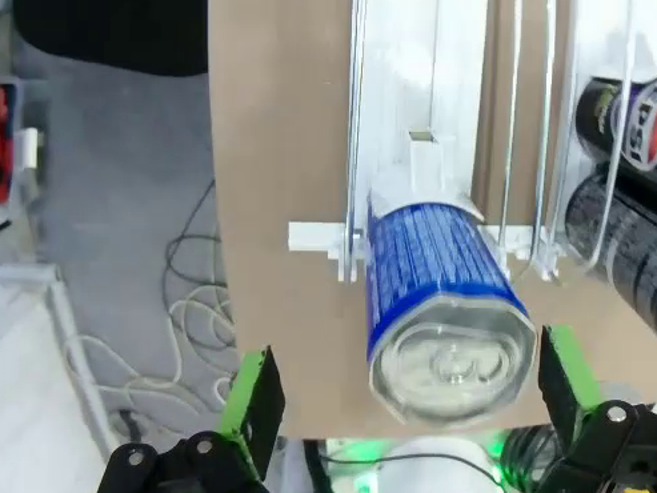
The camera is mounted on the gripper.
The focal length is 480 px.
Q1. Find the true width of the blue-and-white can. In inches, please. Leave out the unit.
A1. 1.9

Q2. I want to know how far the blue-and-white can is from the camera. In inches, please. Leave out the unit.
A2. 5.3

